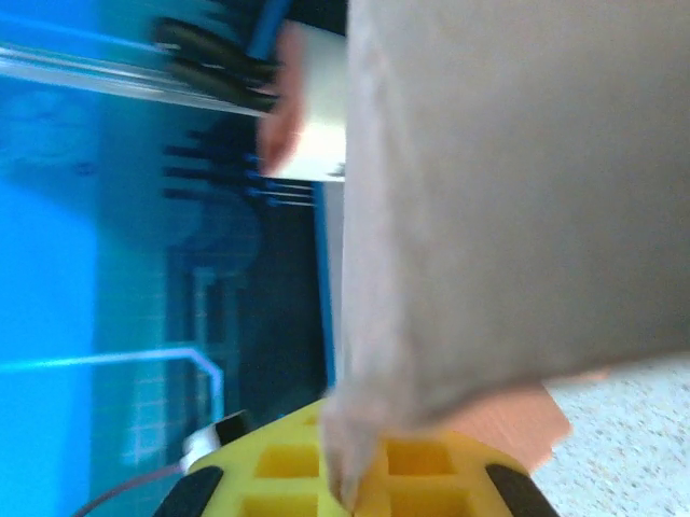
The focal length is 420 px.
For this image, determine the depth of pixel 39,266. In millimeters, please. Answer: 674 millimeters
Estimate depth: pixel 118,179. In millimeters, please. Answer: 751 millimeters
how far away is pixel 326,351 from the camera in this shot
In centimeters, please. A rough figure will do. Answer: 87 centimeters
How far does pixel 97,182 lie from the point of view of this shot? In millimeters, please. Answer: 736 millimeters
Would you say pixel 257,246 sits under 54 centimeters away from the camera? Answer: no
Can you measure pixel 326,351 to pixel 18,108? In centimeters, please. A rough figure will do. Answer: 69 centimeters
